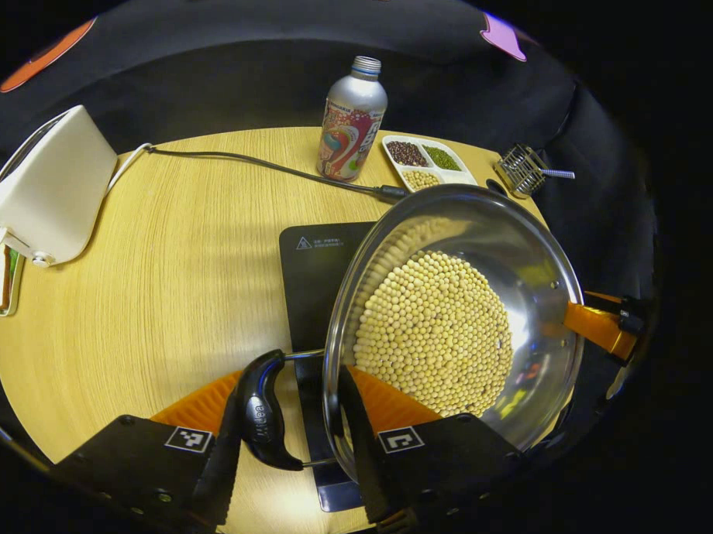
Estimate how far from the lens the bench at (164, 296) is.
19 centimetres.

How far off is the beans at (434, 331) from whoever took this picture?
19 centimetres.

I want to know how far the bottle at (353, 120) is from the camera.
20 centimetres.

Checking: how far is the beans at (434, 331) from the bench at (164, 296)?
25 centimetres.

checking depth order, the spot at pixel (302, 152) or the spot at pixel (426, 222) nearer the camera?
The spot at pixel (426, 222).

